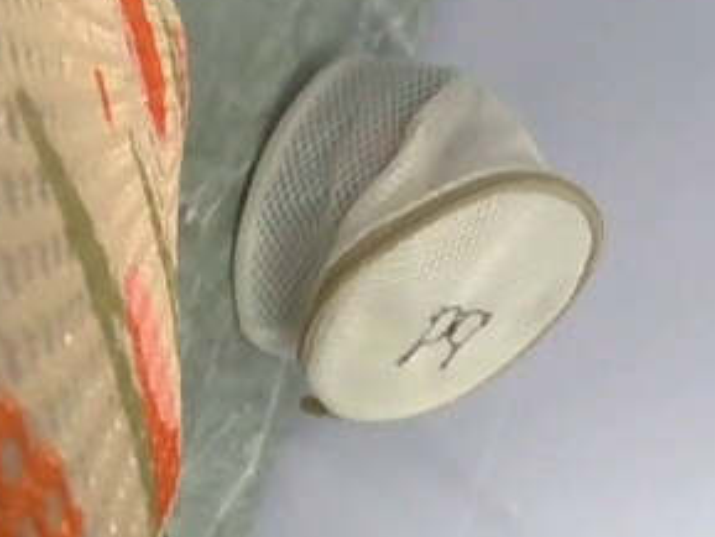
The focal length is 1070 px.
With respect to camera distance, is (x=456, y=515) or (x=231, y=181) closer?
(x=231, y=181)

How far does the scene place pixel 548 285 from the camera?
0.56m

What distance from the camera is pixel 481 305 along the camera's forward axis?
1.761ft

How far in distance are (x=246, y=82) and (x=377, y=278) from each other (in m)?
0.11

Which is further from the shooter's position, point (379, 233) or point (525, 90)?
point (525, 90)

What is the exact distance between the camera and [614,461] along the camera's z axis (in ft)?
2.11

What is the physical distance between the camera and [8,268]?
66 millimetres

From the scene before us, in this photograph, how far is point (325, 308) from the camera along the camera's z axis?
48.7cm

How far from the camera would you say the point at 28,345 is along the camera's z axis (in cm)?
6.6

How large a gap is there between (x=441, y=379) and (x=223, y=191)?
155 mm

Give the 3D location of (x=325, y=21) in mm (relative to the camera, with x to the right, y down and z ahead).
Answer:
(-19, -123, 564)

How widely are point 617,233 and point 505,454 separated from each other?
0.477 ft

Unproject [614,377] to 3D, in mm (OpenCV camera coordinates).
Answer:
(145, 65, 657)

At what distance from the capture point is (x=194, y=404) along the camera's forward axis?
530 mm

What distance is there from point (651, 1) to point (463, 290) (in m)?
0.29

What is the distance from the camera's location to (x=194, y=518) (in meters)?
0.56

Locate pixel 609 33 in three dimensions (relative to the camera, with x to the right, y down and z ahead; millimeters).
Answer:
(148, -140, 718)

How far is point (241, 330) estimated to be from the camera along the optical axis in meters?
0.55

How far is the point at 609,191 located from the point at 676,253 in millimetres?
54

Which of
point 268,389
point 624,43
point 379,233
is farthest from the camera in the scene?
point 624,43

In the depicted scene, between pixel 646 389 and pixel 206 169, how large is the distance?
307mm

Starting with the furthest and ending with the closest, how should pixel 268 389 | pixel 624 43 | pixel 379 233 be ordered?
pixel 624 43 → pixel 268 389 → pixel 379 233

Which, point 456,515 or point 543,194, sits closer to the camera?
point 543,194
